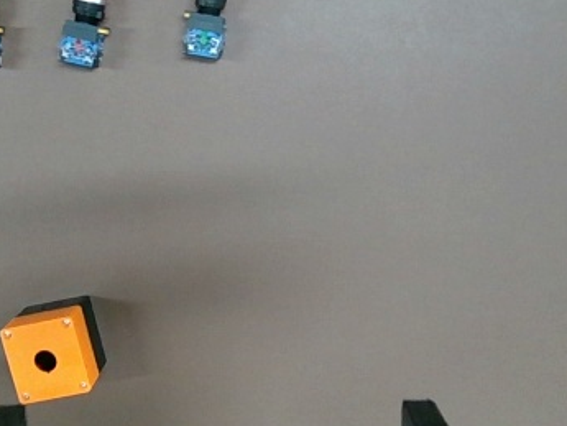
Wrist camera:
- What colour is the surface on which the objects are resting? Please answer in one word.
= Grey
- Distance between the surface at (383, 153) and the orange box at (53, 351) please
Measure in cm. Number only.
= 37.0
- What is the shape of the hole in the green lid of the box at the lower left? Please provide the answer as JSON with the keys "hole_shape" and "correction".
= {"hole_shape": "round", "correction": "The lid of the box is orange, not green."}
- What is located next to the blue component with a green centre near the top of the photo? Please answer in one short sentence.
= Another blue component, with a reddish centre, is to its left.
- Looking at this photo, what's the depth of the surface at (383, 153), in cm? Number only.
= 63.2
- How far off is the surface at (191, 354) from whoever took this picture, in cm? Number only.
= 67.0
